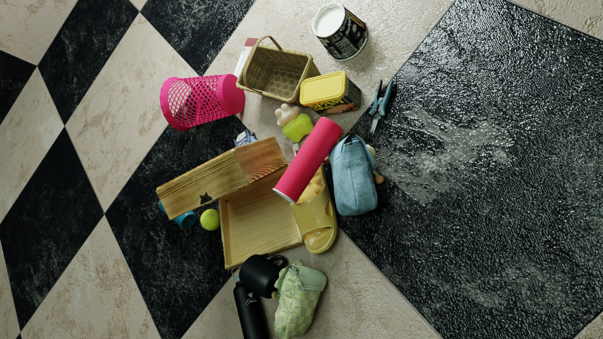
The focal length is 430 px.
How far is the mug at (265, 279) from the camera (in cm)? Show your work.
Edge pixels: (241, 265), (286, 265)
True span across the line of sight ≈ 11.8 cm
Span in pixels = 286 - 241 = 45 px
Depth = focal length * true span / span in pixels = 430 * 11.8 / 45 = 112.8 cm
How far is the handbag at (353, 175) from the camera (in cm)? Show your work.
Edge pixels: (349, 135), (360, 215)
True span across the line of sight ≈ 19.6 cm
Span in pixels = sqrt((360 - 349)^2 + (215 - 135)^2) = 81 px
Depth = focal length * true span / span in pixels = 430 * 19.6 / 81 = 104.0 cm
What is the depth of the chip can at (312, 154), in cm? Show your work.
Edge pixels: (333, 121), (283, 198)
True span across the line of sight ≈ 22.9 cm
Span in pixels = sqrt((333 - 283)^2 + (198 - 121)^2) = 92 px
Depth = focal length * true span / span in pixels = 430 * 22.9 / 92 = 107.0 cm
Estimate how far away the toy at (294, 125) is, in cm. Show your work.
Edge pixels: (281, 104), (307, 134)
True span across the line of sight ≈ 11.2 cm
Span in pixels = sqrt((307 - 281)^2 + (134 - 104)^2) = 40 px
Depth = focal length * true span / span in pixels = 430 * 11.2 / 40 = 120.4 cm
